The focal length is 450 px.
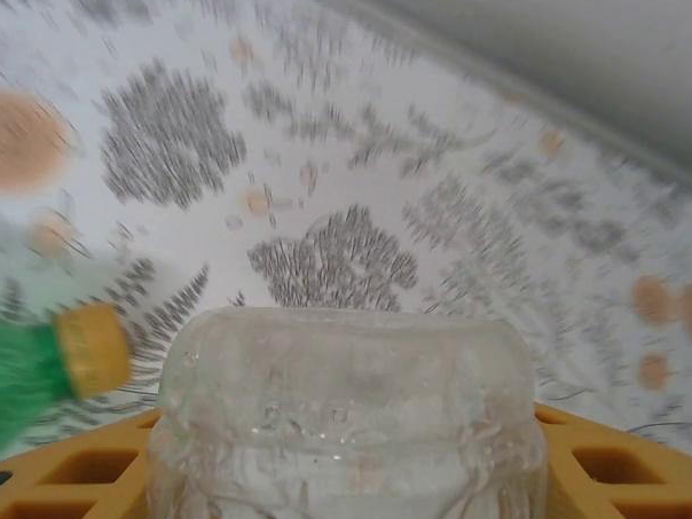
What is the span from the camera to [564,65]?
0.893 feet

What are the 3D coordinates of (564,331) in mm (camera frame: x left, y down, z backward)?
(-111, 37, -229)

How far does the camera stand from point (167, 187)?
0.607ft

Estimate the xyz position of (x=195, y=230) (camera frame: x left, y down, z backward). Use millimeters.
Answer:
(62, -12, -185)

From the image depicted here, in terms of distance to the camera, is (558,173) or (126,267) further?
(558,173)

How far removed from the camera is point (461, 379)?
64 mm

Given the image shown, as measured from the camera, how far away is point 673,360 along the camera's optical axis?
9.72 inches

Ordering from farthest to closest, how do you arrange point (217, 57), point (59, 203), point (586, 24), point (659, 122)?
1. point (659, 122)
2. point (586, 24)
3. point (217, 57)
4. point (59, 203)

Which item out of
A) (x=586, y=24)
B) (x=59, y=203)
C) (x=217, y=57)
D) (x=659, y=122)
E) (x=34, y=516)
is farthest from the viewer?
(x=659, y=122)

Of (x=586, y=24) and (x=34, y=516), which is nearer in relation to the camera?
(x=34, y=516)

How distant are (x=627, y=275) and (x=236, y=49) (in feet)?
0.774

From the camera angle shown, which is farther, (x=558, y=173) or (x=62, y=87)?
(x=558, y=173)

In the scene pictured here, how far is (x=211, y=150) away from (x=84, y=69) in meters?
0.060

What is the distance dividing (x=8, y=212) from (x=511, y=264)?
219 mm

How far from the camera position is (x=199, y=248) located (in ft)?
0.604

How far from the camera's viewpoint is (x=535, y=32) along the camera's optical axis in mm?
259

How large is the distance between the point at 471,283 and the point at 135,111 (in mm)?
168

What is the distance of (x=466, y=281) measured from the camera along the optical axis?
0.715ft

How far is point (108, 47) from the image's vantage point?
0.188m

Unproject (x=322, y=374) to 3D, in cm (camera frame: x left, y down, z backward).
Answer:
(0.3, 1.6, -6.3)

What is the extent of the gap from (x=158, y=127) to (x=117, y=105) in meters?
0.018

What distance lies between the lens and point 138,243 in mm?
178
